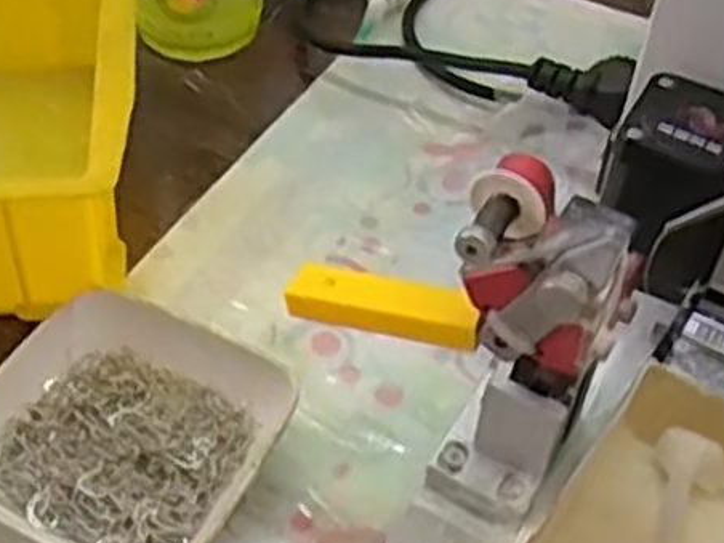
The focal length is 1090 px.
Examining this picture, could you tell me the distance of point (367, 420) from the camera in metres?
0.395

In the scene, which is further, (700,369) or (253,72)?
(253,72)

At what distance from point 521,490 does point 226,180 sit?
0.675 ft

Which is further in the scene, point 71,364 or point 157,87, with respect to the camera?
point 157,87

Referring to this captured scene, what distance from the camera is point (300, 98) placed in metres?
0.524

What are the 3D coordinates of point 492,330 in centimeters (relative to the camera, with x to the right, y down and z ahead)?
(3.4, 1.5, 28.6)

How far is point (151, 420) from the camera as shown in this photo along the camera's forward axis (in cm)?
37.8

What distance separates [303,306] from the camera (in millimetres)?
315

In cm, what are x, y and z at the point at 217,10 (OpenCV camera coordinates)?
(-6.9, -12.4, 51.4)

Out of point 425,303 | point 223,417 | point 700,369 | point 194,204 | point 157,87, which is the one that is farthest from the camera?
point 157,87

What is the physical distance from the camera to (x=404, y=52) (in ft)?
1.772

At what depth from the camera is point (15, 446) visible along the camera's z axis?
0.366 m

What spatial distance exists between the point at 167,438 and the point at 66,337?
0.185 ft

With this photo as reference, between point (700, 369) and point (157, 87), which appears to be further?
point (157, 87)

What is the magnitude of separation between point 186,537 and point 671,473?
0.504 feet

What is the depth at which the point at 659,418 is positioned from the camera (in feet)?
1.171

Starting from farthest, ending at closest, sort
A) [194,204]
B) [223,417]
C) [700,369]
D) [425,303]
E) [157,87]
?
[157,87] → [194,204] → [223,417] → [700,369] → [425,303]

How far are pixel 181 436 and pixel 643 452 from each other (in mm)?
153

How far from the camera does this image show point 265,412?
0.382 m

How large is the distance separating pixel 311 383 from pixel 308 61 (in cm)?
20.4

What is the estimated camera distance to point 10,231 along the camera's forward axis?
14.93 inches

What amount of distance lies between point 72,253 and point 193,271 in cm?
6.3

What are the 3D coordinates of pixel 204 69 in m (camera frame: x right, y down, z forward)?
(-0.078, -0.100, 0.537)
